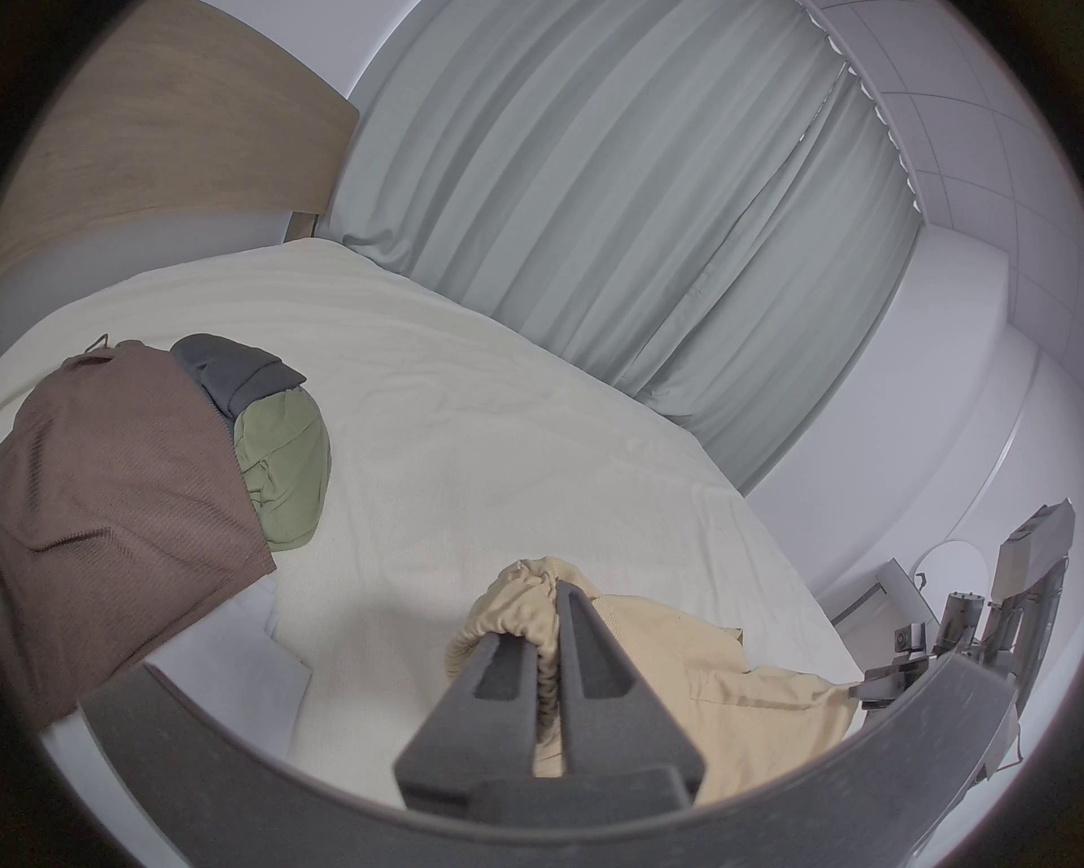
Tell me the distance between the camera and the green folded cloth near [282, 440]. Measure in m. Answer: roughly 0.189 metres
